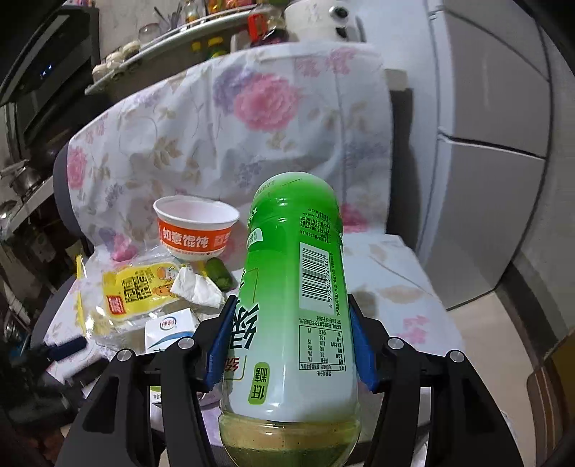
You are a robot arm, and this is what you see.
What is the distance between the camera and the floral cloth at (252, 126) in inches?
12.9 inches
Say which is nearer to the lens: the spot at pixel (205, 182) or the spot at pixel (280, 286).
the spot at pixel (280, 286)
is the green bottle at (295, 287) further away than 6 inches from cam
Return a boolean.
false
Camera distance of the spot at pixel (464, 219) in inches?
15.6 inches
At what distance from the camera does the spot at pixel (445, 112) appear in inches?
11.0 inches
